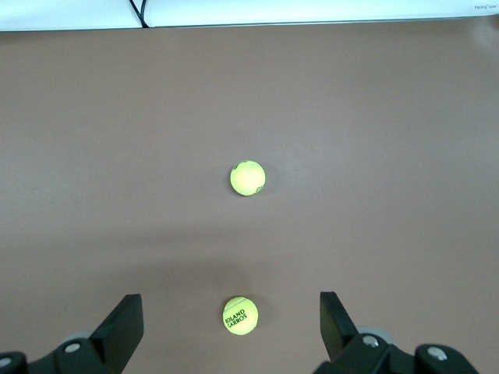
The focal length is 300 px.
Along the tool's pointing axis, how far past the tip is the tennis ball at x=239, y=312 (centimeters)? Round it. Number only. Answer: 37
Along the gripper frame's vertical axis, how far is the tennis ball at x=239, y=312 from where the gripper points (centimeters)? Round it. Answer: down by 21
